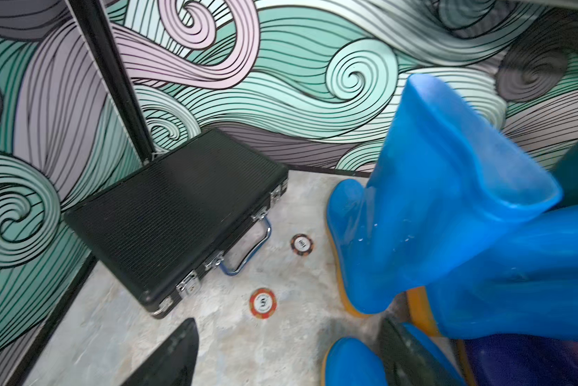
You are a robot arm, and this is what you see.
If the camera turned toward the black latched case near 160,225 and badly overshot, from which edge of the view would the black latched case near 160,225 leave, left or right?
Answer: Right.
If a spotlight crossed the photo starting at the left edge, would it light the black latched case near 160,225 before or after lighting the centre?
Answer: Before.
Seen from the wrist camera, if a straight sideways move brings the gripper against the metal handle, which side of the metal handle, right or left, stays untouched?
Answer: Left.
